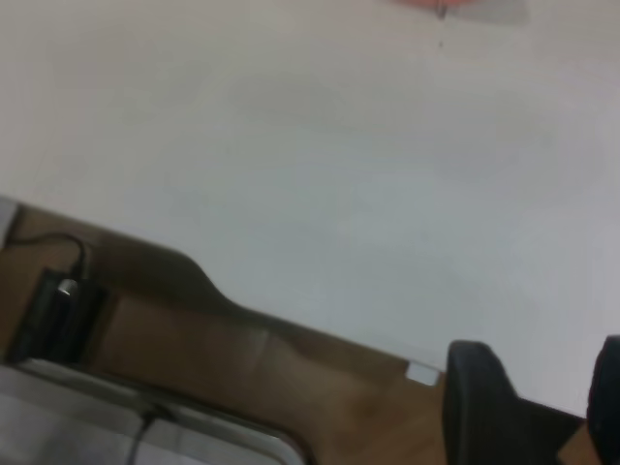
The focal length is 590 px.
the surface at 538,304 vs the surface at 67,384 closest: the surface at 538,304
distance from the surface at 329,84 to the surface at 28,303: 42.8 inches
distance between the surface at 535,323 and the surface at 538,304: 0.5 inches
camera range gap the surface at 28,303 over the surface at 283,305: 34.8 inches
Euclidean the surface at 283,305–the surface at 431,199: 5.3 inches
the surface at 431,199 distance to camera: 17.2 inches
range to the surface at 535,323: 16.4 inches
